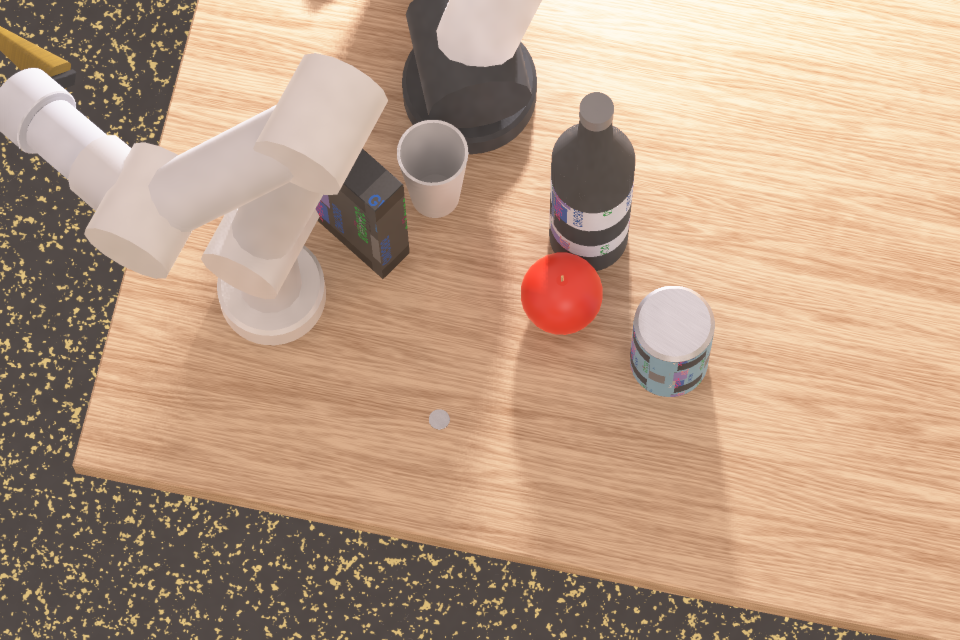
Estimate the distance between the camera and the can at (671,341). Roughly is fine. Use a full sentence.
The distance between the camera and the can at (671,341) comes out to 2.7 m.
Say the depth of the point at (546,269). Roughly is fine. Use a full sentence.
The camera is separated from the point at (546,269) by 2.8 m.
Work out how far the cup at (433,166) is from the camera's viewpoint. Roughly is fine. Use a full sentence.
Judging by eye, the cup at (433,166) is 2.9 m from the camera.
